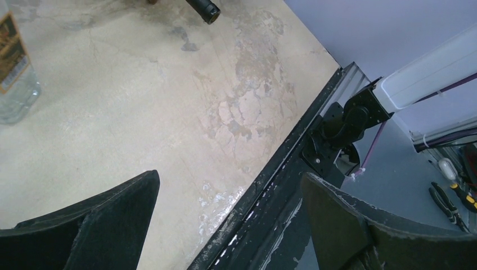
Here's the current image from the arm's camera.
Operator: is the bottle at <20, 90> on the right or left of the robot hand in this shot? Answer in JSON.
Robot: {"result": "left"}
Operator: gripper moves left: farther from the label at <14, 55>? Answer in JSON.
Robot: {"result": false}
